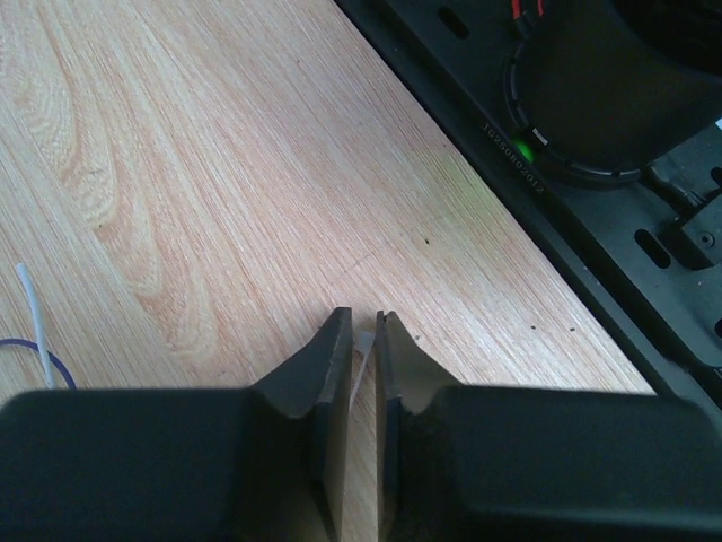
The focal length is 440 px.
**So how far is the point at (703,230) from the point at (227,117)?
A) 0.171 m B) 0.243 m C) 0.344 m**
A

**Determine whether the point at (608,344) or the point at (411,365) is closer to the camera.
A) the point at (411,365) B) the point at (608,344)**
A

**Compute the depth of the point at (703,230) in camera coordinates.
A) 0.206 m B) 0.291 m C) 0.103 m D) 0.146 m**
D

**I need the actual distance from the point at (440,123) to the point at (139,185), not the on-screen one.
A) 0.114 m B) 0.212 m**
A

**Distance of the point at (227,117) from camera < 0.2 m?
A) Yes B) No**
A

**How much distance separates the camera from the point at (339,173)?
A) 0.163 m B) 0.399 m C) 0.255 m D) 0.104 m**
A

